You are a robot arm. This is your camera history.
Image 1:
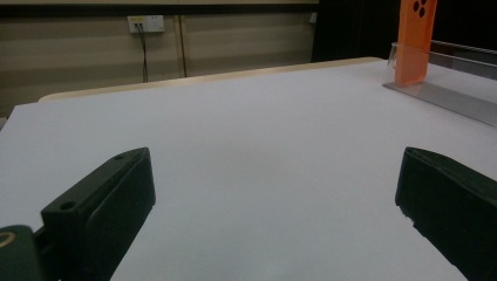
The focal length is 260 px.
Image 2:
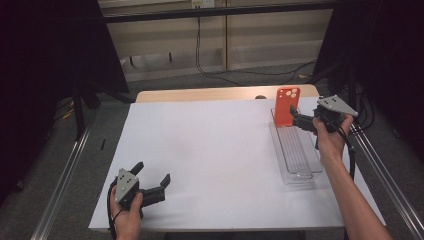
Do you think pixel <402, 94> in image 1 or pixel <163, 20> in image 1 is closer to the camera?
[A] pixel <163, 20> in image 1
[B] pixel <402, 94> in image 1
B
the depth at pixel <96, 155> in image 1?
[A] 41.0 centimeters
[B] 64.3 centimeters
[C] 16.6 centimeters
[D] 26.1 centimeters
D
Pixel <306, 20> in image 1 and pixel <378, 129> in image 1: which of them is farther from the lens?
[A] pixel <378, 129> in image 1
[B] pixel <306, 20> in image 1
B
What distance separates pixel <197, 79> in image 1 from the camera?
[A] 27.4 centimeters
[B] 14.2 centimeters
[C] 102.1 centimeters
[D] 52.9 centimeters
D
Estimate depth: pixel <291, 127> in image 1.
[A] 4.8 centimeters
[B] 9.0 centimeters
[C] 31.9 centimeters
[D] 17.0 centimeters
C
